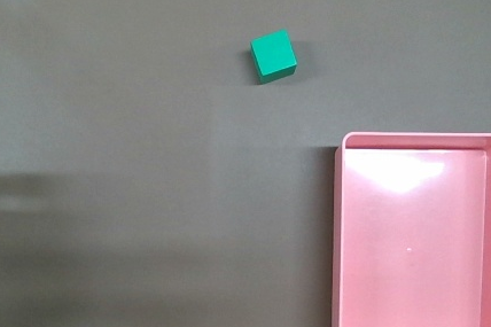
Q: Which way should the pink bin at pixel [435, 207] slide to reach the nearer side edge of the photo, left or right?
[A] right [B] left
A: A
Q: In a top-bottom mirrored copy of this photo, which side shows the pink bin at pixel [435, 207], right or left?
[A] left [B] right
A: B
